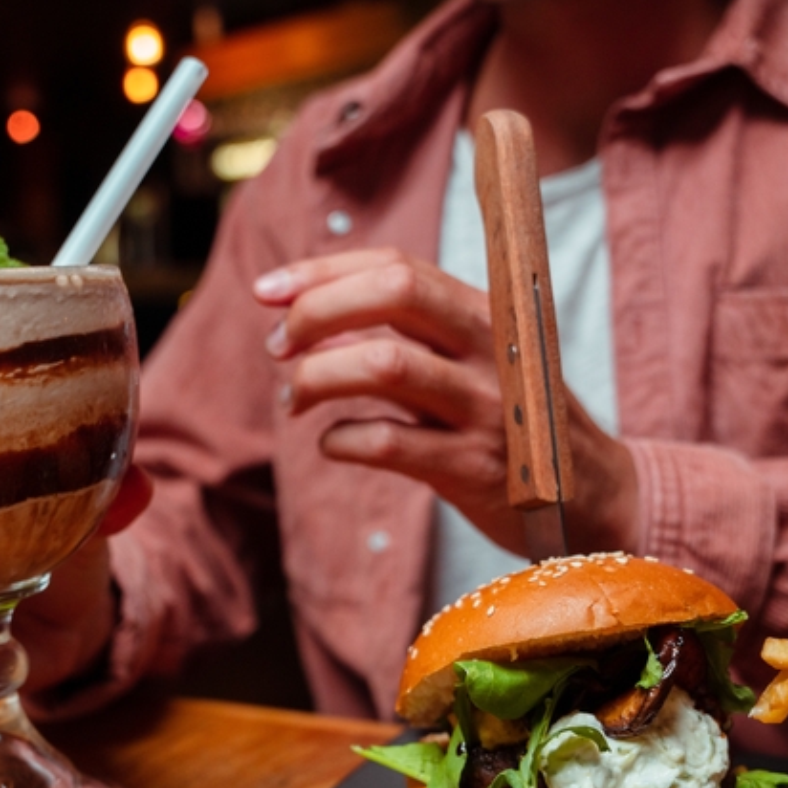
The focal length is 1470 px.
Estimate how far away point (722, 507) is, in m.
0.559
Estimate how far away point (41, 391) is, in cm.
38.8
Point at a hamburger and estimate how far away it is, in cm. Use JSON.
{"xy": [584, 746], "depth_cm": 39.0}
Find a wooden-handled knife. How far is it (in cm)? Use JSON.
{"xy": [525, 329], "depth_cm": 41.1}
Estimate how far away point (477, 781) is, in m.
0.411
